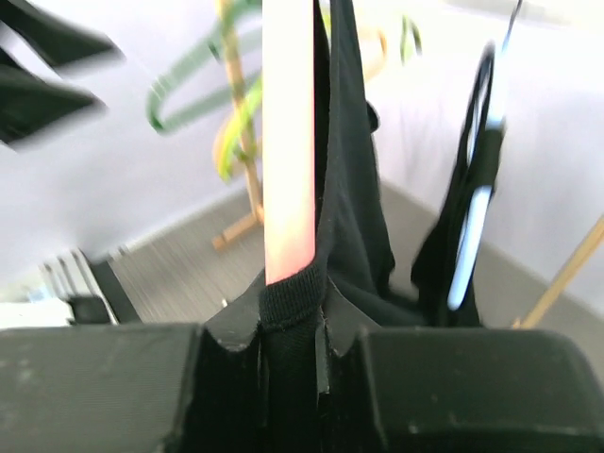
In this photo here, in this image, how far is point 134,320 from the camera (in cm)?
75.5

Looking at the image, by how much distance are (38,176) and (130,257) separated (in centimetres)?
25.4

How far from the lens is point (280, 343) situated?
0.255 feet

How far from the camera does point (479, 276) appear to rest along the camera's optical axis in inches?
31.47

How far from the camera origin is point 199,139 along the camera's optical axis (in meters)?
0.93

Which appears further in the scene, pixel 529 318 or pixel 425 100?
pixel 425 100

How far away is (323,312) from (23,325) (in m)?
0.61

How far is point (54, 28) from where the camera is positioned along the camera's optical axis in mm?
353

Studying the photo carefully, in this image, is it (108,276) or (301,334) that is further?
(108,276)

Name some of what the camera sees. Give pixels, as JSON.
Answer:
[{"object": "pink hanger", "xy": [288, 142]}, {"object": "black fabric", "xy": [351, 217]}]

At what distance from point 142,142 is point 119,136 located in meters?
0.05

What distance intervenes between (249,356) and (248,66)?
0.94 meters

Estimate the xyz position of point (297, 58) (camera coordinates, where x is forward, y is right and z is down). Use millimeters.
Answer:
(78, -1, -35)

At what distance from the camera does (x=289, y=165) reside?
78 millimetres

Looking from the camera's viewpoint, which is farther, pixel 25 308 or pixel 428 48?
pixel 428 48

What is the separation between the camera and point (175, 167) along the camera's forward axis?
0.93 metres

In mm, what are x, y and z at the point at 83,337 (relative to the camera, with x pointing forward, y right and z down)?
(34, -20, 10)

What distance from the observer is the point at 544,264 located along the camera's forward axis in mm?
770
